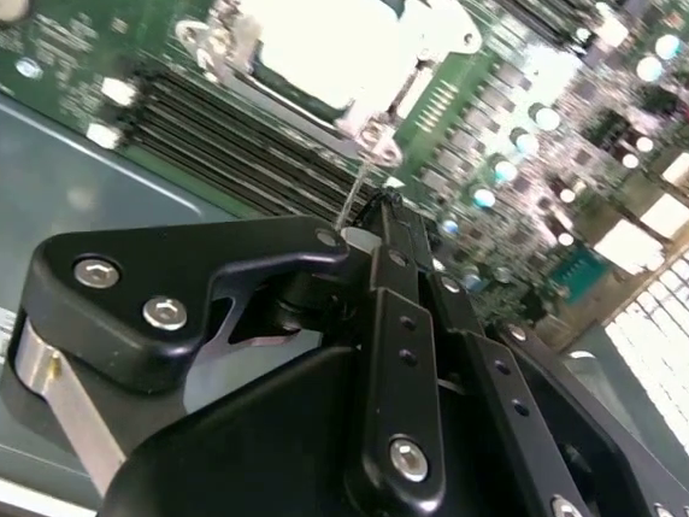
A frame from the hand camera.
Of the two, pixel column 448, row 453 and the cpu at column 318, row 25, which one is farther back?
The cpu at column 318, row 25.
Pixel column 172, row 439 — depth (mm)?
61 mm.
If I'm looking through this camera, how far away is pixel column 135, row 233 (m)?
0.087 m.
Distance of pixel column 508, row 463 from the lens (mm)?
73 mm.
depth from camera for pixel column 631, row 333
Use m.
0.195 m.
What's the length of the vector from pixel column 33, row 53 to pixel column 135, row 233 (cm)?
16.4 cm.
